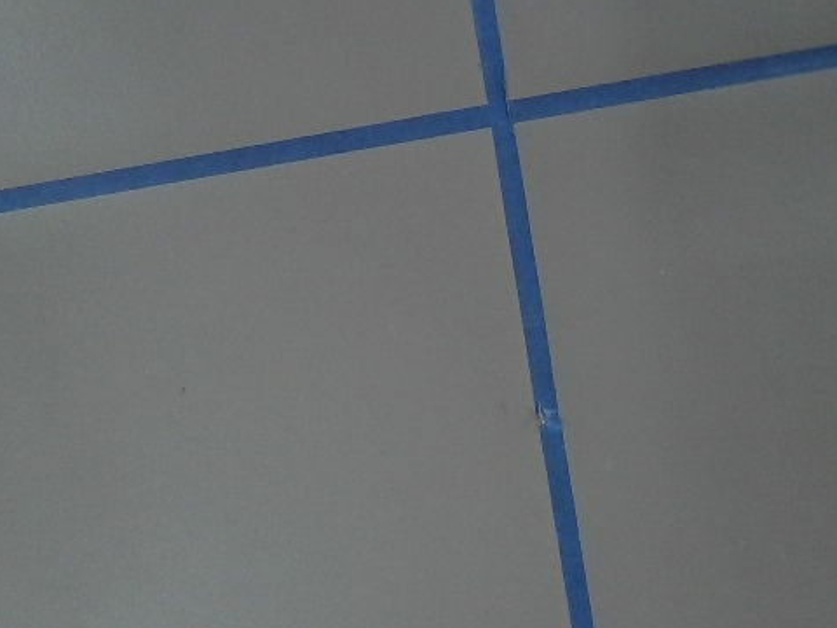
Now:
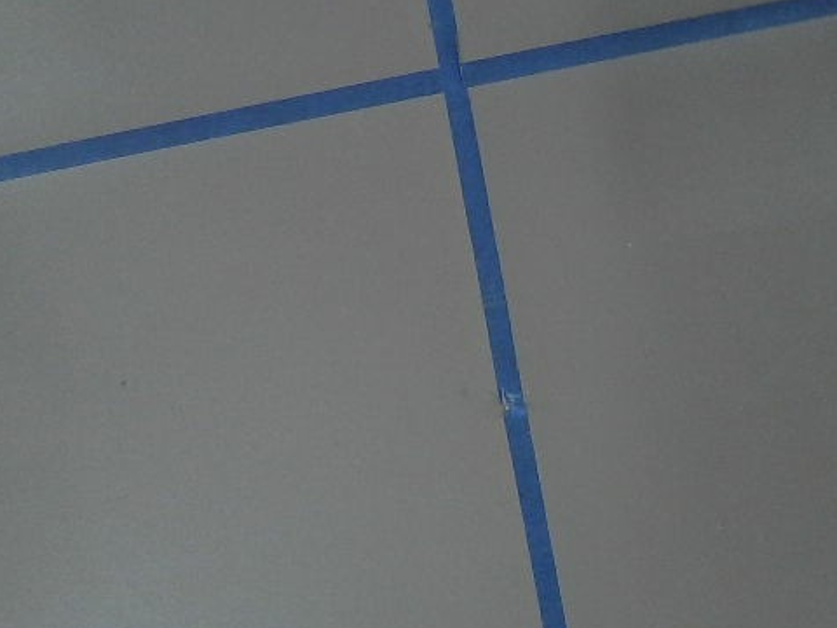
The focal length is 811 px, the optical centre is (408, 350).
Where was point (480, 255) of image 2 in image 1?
[521, 279]
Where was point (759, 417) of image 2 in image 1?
[782, 438]
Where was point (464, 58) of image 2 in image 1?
[511, 96]
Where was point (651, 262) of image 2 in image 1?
[682, 289]
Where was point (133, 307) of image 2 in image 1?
[194, 320]
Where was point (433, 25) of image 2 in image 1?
[482, 65]
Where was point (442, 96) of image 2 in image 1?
[489, 131]
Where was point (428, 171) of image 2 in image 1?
[474, 200]
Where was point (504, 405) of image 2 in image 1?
[541, 420]
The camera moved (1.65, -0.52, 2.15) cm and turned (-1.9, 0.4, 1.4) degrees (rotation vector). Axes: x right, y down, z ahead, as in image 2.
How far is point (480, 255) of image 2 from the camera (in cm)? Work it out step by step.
Same point in image 1: (521, 279)
Lens distortion: small
With the camera's turn undone = (521, 279) rotated by (1.9, -0.4, -1.4) degrees = (514, 249)
Disparity in x = 514 − 480 = 34 px
Pixels from centre = 514 − 408 = 106 px
Depth = (focal length × move right − pixels from centre × move ahead) / disparity = (811 × 1.65 − 106 × 2.15) / 34 = (1338.15 − 227.9) / 34 = 1110.25 / 34 = 32.7 cm
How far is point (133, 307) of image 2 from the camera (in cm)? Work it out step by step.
Same point in image 1: (194, 320)
Lens distortion: small
With the camera's turn undone = (194, 320) rotated by (1.9, -0.4, -1.4) degrees = (187, 298)
Disparity in x = 187 − 133 = 54 px
Pixels from centre = 187 − 408 = -221 px
Depth = (focal length × move right − pixels from centre × move ahead) / disparity = (811 × 1.65 − (-221) × 2.15) / 54 = (1338.15 − (-475.15)) / 54 = 1813.3 / 54 = 33.6 cm
